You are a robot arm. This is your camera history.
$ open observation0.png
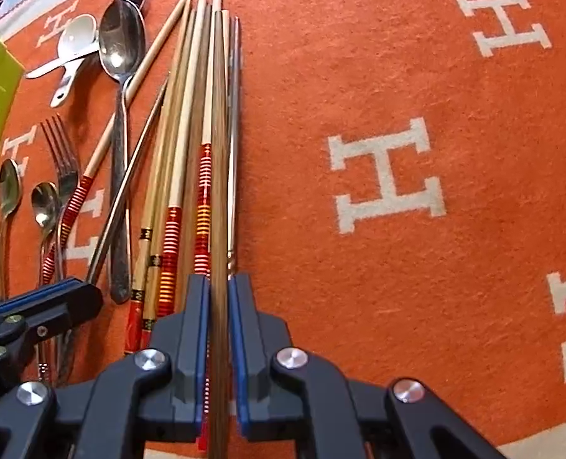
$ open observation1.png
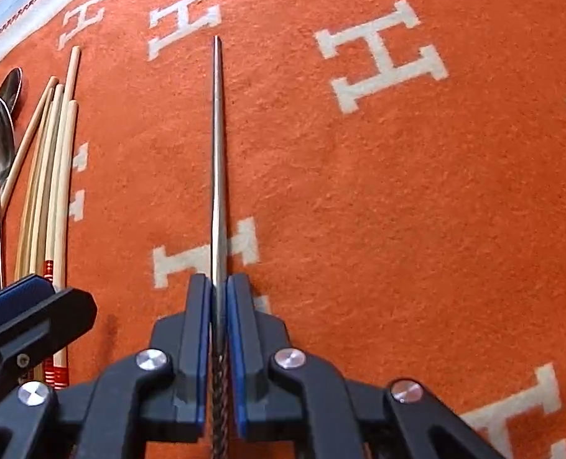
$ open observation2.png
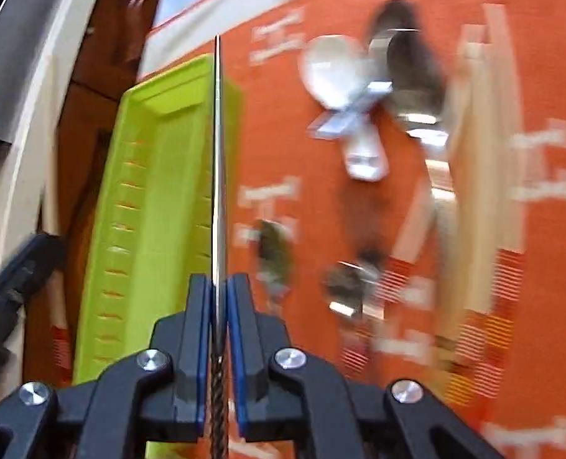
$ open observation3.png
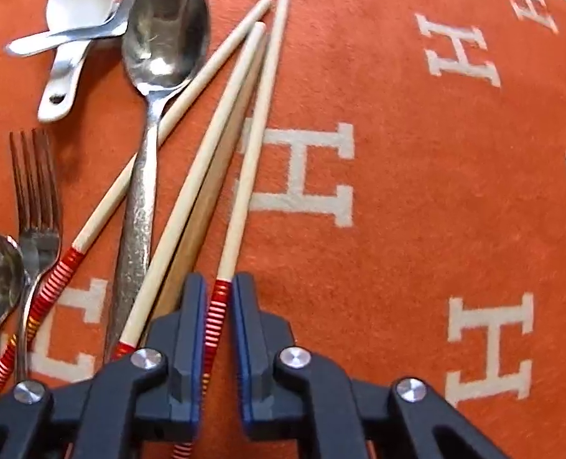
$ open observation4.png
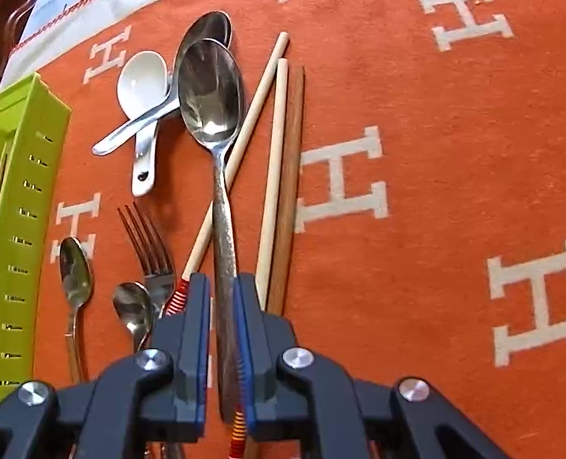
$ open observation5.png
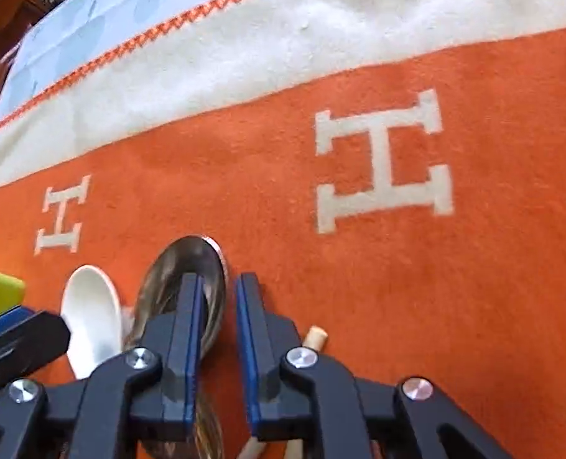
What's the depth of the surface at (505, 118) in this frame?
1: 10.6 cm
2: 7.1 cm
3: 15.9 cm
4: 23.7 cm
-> 1: 10.6 cm
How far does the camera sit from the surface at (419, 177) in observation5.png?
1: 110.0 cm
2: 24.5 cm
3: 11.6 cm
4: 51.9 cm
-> 3: 11.6 cm
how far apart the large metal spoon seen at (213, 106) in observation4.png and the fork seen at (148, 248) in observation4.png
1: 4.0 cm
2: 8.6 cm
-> 2: 8.6 cm
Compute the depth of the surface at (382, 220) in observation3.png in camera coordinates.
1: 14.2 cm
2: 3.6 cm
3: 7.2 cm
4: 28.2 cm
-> 1: 14.2 cm
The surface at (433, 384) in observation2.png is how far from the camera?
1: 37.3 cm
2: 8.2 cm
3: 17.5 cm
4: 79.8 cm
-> 3: 17.5 cm
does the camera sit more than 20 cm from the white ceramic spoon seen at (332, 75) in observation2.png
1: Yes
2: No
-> 1: Yes
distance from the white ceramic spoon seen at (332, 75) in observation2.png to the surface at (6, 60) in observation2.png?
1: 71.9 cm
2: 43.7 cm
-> 2: 43.7 cm
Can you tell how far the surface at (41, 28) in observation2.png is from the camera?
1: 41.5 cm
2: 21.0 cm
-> 1: 41.5 cm
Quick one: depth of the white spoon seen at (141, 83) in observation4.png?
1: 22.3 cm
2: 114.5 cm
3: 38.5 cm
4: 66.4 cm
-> 1: 22.3 cm
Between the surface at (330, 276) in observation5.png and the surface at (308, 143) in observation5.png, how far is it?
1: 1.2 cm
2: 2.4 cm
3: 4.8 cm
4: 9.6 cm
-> 3: 4.8 cm
